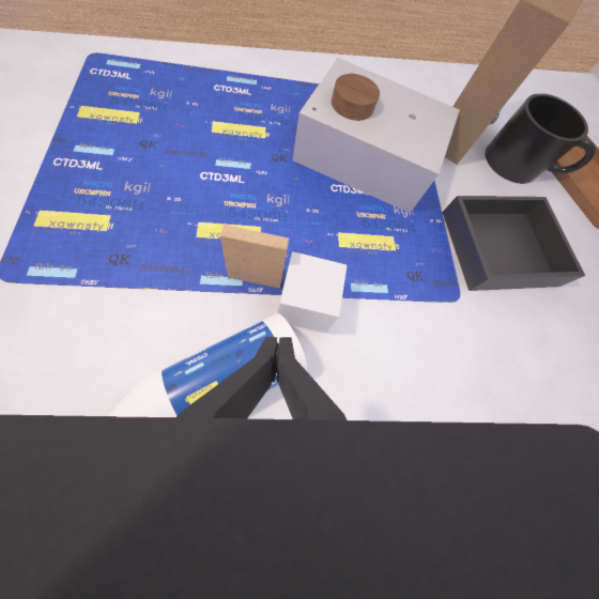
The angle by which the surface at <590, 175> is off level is 0°.
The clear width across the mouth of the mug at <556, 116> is 7.5cm.
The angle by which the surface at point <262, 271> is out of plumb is 0°.
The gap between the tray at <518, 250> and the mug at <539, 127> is 5.0cm.
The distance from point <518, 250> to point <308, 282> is 28.9cm.
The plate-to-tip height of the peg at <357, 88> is 1.8cm.
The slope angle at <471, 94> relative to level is 90°.
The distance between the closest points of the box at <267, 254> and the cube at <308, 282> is 0.4cm.
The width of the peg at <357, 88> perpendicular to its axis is 4.9cm.
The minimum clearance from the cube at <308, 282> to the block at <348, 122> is 13.9cm.
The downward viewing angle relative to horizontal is 67°.
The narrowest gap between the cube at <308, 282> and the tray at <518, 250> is 15.9cm.
